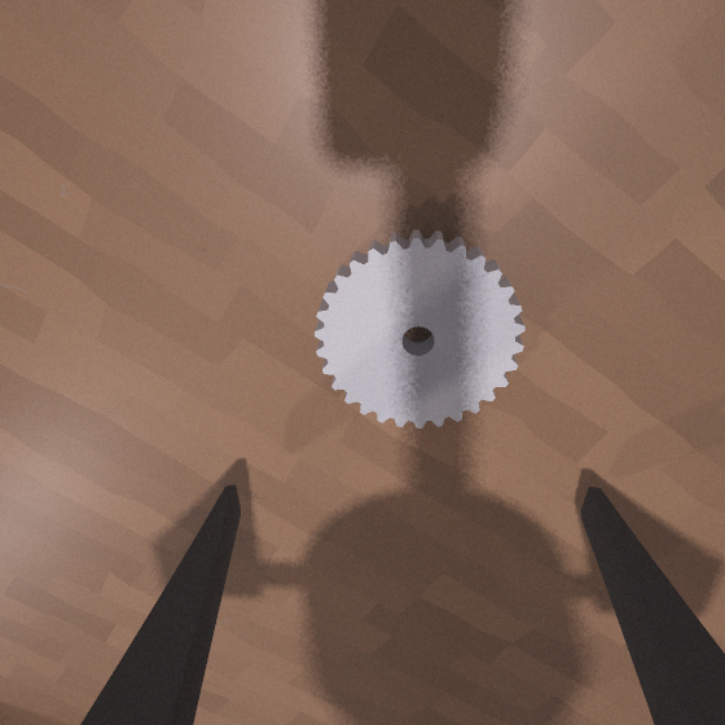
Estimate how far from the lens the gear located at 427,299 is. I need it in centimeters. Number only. 12.6
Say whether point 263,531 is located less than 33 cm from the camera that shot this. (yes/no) Yes.
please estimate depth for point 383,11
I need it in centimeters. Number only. 10.7
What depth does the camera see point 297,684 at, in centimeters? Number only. 20.4
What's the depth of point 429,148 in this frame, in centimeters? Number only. 11.8
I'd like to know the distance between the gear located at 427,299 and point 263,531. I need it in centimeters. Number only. 9.0
